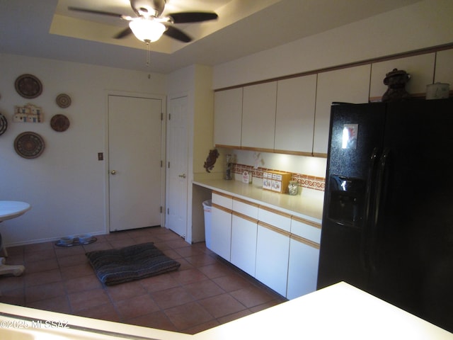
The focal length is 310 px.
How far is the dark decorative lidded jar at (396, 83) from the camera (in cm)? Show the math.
Edges: (395, 68), (395, 100)
Physical span ≈ 21.1 cm
Span in pixels = 100 - 68 = 32 px
Depth = focal length · physical span / span in pixels = 310 · 21.1 / 32 = 204.4 cm
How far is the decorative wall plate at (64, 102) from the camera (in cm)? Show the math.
Edges: (55, 101), (71, 101)
Physical span ≈ 21.9 cm
Span in pixels = 71 - 55 = 16 px
Depth = focal length · physical span / span in pixels = 310 · 21.9 / 16 = 424.3 cm
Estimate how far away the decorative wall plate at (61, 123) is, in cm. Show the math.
Edges: (49, 123), (70, 123)
Physical span ≈ 27.1 cm
Span in pixels = 70 - 49 = 21 px
Depth = focal length · physical span / span in pixels = 310 · 27.1 / 21 = 400.0 cm
